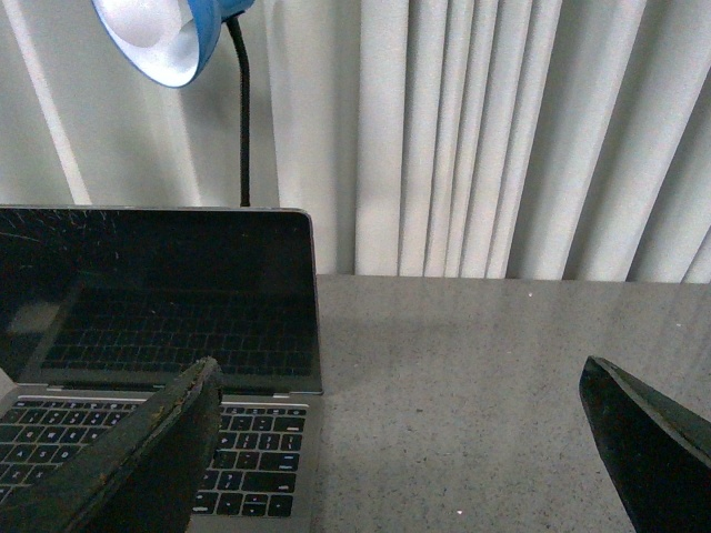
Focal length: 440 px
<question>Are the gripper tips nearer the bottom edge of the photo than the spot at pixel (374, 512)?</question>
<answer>No.</answer>
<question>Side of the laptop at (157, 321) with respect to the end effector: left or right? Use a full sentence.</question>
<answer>The laptop at (157, 321) lies to the gripper's left.</answer>
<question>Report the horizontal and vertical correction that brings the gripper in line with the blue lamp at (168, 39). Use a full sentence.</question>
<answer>In the plane at right angles to the fingers, the tool must move to align with the blue lamp at (168, 39) by 160 mm to the left and 55 mm up.</answer>
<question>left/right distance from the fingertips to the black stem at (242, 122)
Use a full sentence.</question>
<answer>The TCP must translate sideways to align with the black stem at (242, 122), by 127 mm to the left.</answer>
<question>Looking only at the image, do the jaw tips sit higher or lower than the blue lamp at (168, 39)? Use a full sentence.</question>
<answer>In the image, the jaw tips appear lower than the blue lamp at (168, 39).</answer>
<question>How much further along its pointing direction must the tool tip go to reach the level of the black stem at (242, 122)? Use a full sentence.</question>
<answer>Projected onto the approach axis, the distance from the fingertips to the black stem at (242, 122) comes to 397 mm.</answer>
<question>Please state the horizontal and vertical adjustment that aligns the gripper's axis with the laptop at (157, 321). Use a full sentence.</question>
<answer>To center the laptop at (157, 321) on the tool axis, the gripper moves 178 mm to the left and 155 mm down.</answer>
